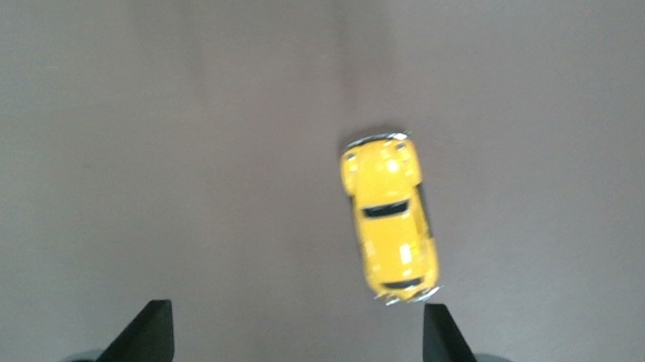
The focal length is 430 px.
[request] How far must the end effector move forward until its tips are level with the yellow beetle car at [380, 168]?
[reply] 95 mm
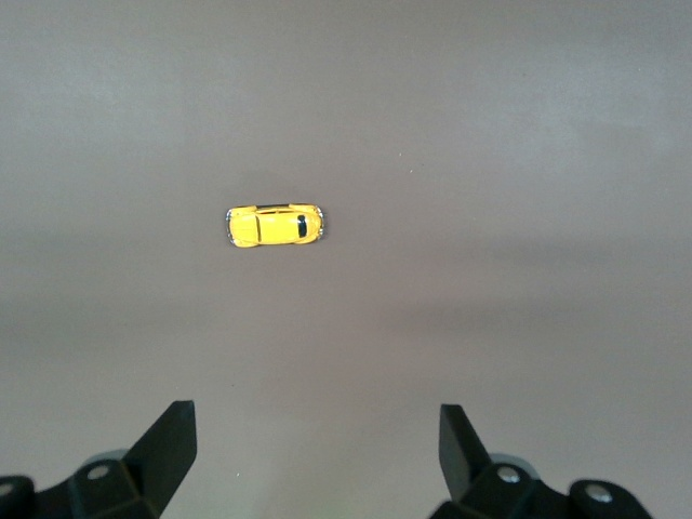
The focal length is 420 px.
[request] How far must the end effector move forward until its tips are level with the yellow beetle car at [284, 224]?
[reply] 314 mm
